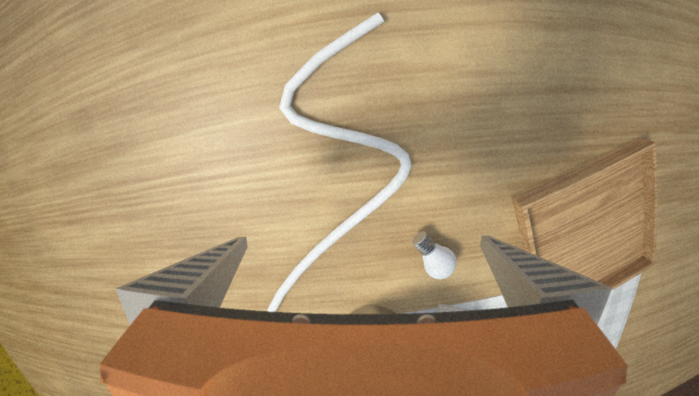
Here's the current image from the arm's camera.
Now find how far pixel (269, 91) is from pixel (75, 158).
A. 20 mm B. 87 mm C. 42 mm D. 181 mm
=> D. 181 mm
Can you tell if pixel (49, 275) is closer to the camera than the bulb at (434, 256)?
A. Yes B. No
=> B. No
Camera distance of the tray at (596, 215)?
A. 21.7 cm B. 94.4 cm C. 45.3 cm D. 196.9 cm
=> A. 21.7 cm
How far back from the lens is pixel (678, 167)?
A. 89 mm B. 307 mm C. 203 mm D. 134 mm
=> C. 203 mm
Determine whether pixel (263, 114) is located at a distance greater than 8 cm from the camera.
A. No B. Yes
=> B. Yes
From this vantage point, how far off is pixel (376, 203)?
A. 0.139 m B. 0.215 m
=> B. 0.215 m
